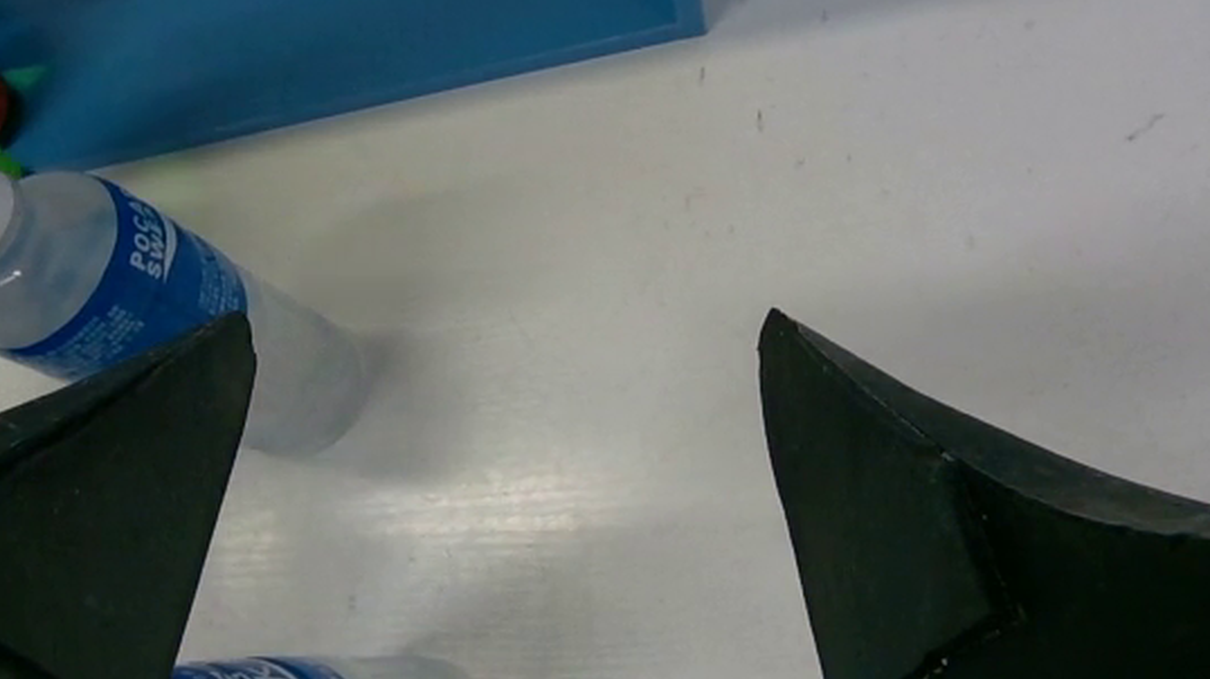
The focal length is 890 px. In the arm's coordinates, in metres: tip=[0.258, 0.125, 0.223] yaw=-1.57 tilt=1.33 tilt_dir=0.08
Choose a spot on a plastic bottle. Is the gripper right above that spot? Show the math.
Plastic bottle: pixel (73, 277)
Where the gripper would land: (692, 509)
Error right in the picture ≈ -0.146 m
Error up in the picture ≈ 0.046 m
Picture right, in the arm's axes = (cos(yaw), sin(yaw)) = (cos(-1.57), sin(-1.57)) = (0.001, -1.000)
Picture up, in the arm's axes = (-sin(yaw), cos(yaw)) = (1.000, 0.001)
Move = error right × picture right + error up × picture up = -0.146 × (0.001, -1.000) + 0.046 × (1.000, 0.001) = (0.046, 0.146) m
Target = tip + move = (0.258, 0.125) + (0.046, 0.146) = (0.304, 0.271) m
Length of the move = √(0.046² + 0.146²) = 0.153 m
Lined up (within 0.02 m)? 0.153 ≥ 0.02, so no
